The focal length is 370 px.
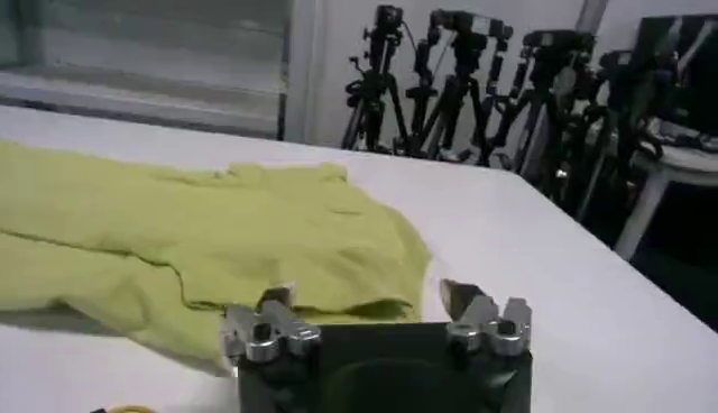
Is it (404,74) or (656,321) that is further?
(404,74)

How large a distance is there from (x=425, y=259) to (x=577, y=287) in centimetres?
14.5

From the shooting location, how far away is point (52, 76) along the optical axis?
1.126 metres

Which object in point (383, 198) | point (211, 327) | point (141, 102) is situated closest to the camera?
point (211, 327)

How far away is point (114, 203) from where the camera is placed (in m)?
0.350

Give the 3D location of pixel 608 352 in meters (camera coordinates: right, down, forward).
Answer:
(0.177, 0.100, 0.265)

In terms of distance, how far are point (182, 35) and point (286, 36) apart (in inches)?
26.02

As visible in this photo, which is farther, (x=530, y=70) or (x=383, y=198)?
(x=530, y=70)

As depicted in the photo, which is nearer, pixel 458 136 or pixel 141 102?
pixel 141 102

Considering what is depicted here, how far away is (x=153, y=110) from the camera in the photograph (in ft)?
3.314

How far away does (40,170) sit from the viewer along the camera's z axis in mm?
394

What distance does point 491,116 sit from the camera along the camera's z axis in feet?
4.637

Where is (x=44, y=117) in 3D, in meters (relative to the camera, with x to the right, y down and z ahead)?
(-0.502, -0.151, 0.577)

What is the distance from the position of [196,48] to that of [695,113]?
176.3cm

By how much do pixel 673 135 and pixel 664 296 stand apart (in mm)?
1561

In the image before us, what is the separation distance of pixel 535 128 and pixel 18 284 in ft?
4.409

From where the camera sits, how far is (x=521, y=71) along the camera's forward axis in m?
1.321

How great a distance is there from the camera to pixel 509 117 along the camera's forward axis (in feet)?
4.292

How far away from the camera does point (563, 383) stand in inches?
9.20

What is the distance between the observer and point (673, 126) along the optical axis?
4.831 ft

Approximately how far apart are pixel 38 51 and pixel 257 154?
4.232ft

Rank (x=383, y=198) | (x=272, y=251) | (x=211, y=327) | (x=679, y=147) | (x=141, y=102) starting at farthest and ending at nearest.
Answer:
(x=679, y=147), (x=141, y=102), (x=383, y=198), (x=272, y=251), (x=211, y=327)

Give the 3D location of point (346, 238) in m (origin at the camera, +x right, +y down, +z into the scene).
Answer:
(-0.016, 0.023, 0.349)
